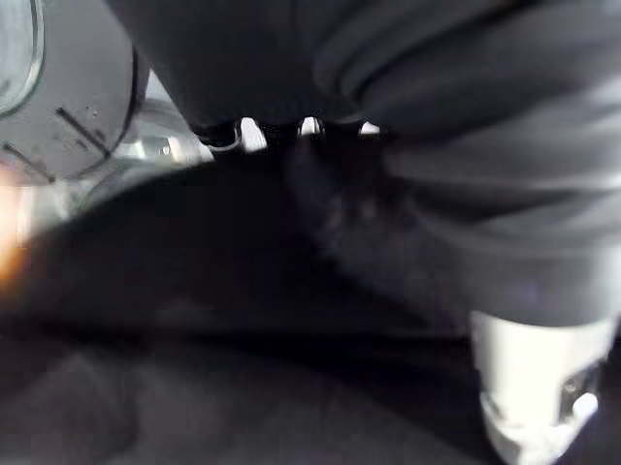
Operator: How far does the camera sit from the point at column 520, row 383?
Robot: about 70 mm
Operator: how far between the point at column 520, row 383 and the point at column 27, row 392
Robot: about 144 mm
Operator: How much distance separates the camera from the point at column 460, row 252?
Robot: about 60 mm
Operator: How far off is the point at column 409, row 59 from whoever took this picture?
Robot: about 50 mm
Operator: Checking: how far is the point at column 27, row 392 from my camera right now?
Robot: about 97 mm
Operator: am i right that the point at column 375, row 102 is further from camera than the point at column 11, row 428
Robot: no
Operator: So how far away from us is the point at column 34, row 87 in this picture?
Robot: about 254 mm
